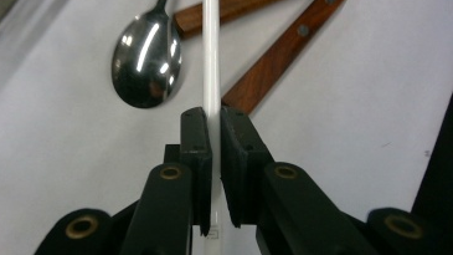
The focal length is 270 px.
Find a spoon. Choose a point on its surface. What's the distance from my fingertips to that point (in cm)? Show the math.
Where the fingertips would meet: pixel (212, 128), depth: about 11.4 cm
Spoon: pixel (147, 54), depth: about 14.2 cm
Ahead = object depth - fingertip depth = 14.2 - 11.4 = 2.8 cm
Right of the fingertips: about -3.2 cm
Down from the fingertips: about -3.7 cm
Total distance = sqrt(ahead^2 + right^2 + down^2) = sqrt(2.8^2 + (-3.2)^2 + (-3.7)^2) = 5.6 cm
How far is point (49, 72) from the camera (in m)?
0.150
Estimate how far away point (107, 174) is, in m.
0.138
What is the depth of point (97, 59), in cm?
15.2
